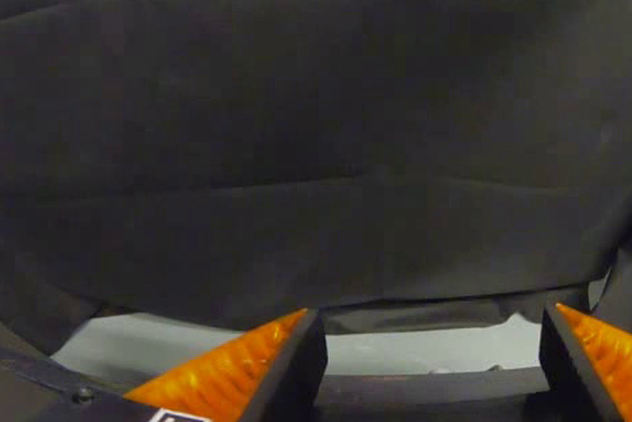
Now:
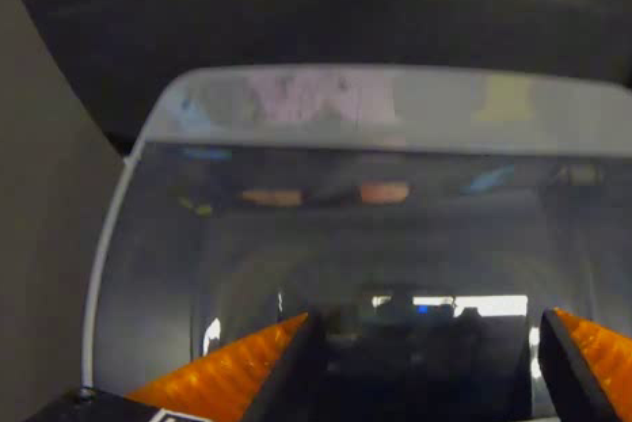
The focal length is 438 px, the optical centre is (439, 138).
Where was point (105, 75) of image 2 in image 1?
[102, 257]
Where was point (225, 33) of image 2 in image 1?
[217, 235]
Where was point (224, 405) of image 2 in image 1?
on the gripper
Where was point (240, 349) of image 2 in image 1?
on the gripper
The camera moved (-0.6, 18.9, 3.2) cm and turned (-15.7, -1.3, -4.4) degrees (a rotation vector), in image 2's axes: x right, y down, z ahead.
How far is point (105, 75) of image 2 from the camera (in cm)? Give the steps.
Same point in image 1: (102, 257)
Lens distortion: too large to triangulate
Estimated depth ≈ 70.5 cm
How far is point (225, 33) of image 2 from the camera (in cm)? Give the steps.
Same point in image 1: (217, 235)
Lens distortion: too large to triangulate
Estimated depth ≈ 69.6 cm
